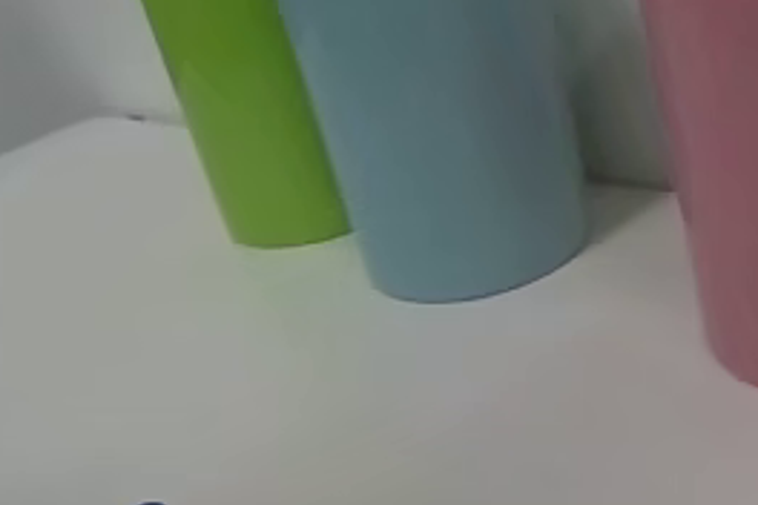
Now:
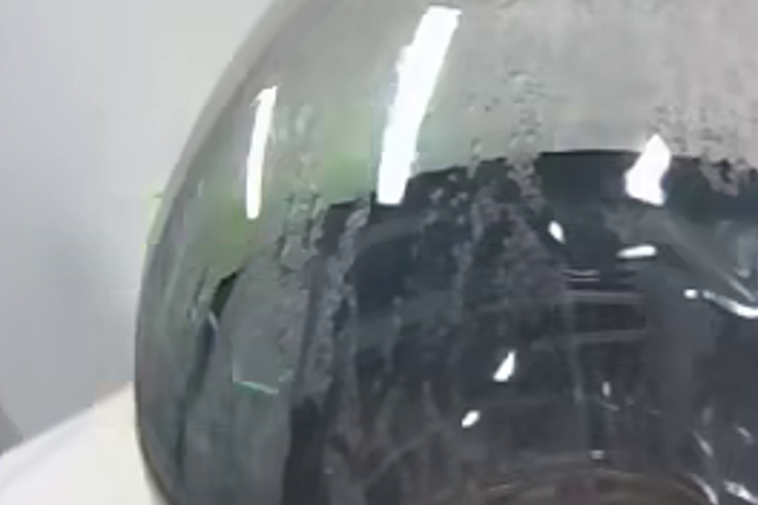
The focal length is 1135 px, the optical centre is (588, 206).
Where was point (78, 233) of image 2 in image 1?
out of view
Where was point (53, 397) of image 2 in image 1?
out of view
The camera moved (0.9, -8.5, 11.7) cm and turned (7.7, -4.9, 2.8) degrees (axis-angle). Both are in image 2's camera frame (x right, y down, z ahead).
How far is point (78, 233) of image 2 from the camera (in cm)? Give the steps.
Match in image 1: out of view, so can't triangulate
Estimated depth ≈ 109.0 cm
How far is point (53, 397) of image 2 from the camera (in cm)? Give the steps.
Match in image 1: out of view, so can't triangulate
Estimated depth ≈ 130.8 cm
